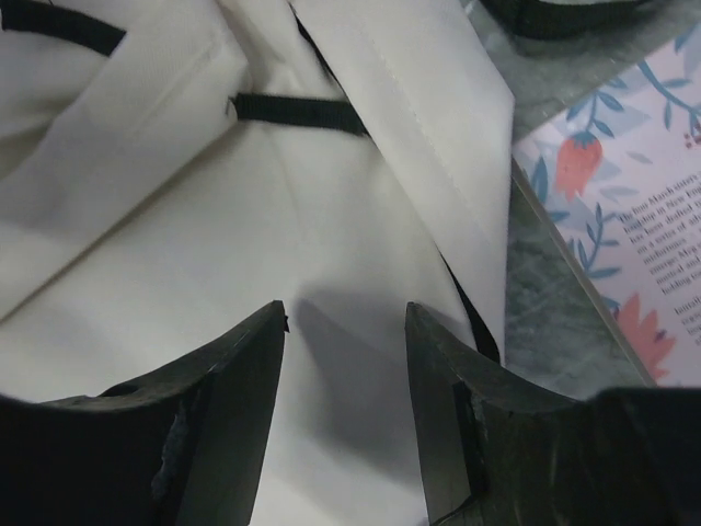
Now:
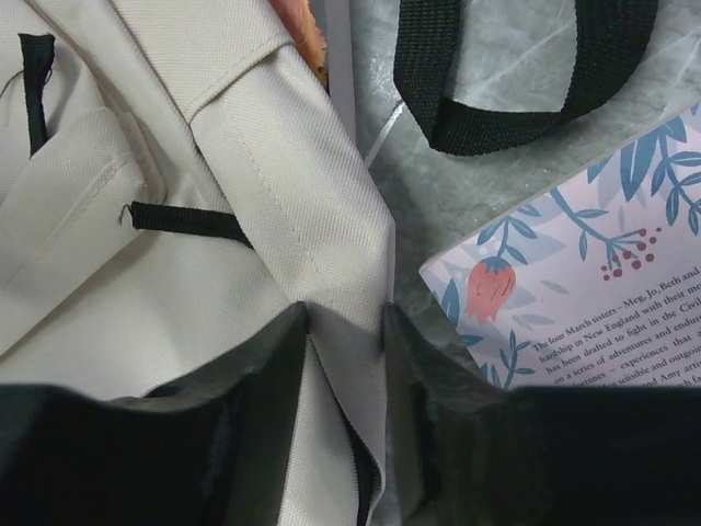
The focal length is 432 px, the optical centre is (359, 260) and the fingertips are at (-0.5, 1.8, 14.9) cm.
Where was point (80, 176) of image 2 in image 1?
[180, 53]
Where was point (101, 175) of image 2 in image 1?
[203, 53]
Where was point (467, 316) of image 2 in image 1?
[555, 192]
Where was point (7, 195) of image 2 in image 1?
[91, 77]
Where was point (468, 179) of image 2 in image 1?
[537, 73]
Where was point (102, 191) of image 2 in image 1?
[203, 70]
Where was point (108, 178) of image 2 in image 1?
[212, 56]
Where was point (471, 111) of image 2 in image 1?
[544, 3]
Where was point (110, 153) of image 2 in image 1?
[214, 28]
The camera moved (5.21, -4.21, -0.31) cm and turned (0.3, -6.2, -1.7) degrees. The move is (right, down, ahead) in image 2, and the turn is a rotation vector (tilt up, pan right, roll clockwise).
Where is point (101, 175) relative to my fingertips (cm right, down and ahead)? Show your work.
Same point in image 1: (203, 53)
Lens distortion: small
Corrected for the turn = (203, 53) rotated by (-0.3, 6.2, 1.7) degrees = (260, 59)
Shift in x = 260 - 101 = 159 px
Pixels from centre = 260 - 359 = -99 px
Depth = (focal length × move right - pixels from centre × move ahead) / shift = (432 × 5.21 - (-99) × (-0.31)) / 159 = (2250.72 - 30.69) / 159 = 2220.03 / 159 = 14.0 cm
Right of the camera = (x - centre x) × depth / focal length = (101 - 359) × 14.0 / 432 = -8.4 cm
Down from the camera = (y - centre y) × depth / focal length = (175 - 260) × 14.0 / 432 = -2.8 cm
Offset = (right, down, depth) - fingertips = (-8.4, -2.8, 14.0) - (-0.5, 1.8, 14.9) = (-7.9, -4.6, -0.9) cm
Is that point where the fingertips would close? no
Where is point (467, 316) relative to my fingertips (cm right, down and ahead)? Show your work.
Same point in image 1: (555, 192)
Lens distortion: small
Corrected for the turn = (555, 192) rotated by (-0.3, 6.2, 1.7) degrees = (616, 197)
Shift in x = 616 - 467 = 149 px
Pixels from centre = 616 - 359 = 257 px
Depth = (focal length × move right - pixels from centre × move ahead) / shift = (432 × 5.21 - 257 × (-0.31)) / 149 = (2250.72 - (-79.67)) / 149 = 2330.39 / 149 = 15.6 cm
Right of the camera = (x - centre x) × depth / focal length = (467 - 359) × 15.6 / 432 = 3.9 cm
Down from the camera = (y - centre y) × depth / focal length = (316 - 260) × 15.6 / 432 = 2.0 cm
Offset = (right, down, depth) - fingertips = (3.9, 2.0, 15.6) - (-0.5, 1.8, 14.9) = (4.4, 0.2, 0.7) cm
Is that point where the fingertips would close? maybe
